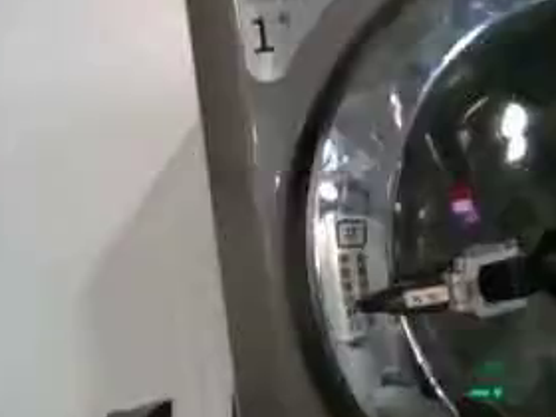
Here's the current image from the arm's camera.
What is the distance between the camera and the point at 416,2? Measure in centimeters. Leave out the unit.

60.7

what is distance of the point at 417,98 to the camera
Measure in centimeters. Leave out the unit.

60.6

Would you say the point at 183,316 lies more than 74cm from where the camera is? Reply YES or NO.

YES

